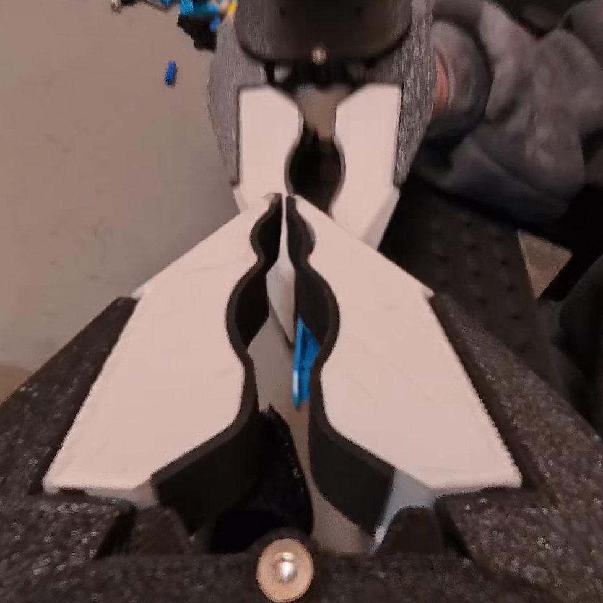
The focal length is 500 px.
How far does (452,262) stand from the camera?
0.285 metres

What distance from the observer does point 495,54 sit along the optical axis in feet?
0.964

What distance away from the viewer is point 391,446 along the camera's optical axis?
0.234ft

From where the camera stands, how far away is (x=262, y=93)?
192mm

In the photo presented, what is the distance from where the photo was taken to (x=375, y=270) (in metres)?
0.103

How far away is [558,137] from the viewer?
1.002 feet

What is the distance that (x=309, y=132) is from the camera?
0.702 ft

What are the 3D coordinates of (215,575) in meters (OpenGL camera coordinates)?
(-0.009, -0.027, -0.054)

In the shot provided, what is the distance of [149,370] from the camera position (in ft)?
0.264

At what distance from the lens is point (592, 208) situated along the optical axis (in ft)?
1.138
